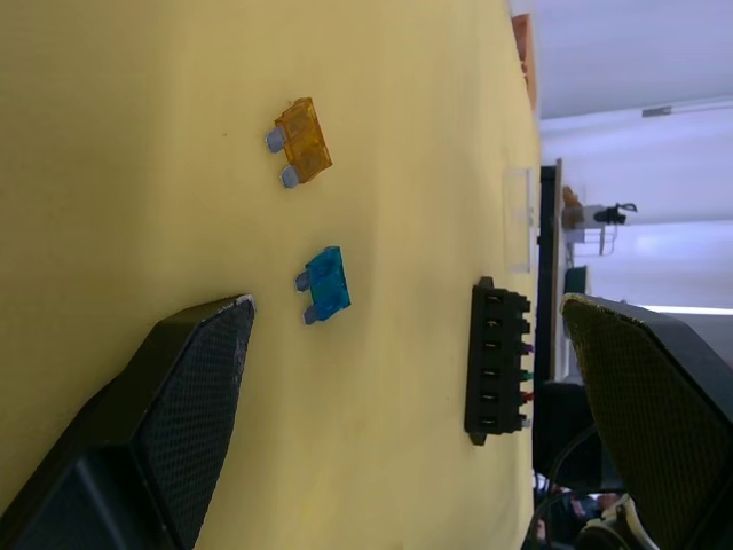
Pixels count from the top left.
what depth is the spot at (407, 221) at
About 18.5 cm from the camera.
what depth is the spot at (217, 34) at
About 9.3 cm from the camera.
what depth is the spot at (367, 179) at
About 15.2 cm from the camera.
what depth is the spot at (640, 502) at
About 7.2 cm from the camera.
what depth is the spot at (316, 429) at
About 12.3 cm from the camera.
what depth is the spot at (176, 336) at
About 7.1 cm from the camera.
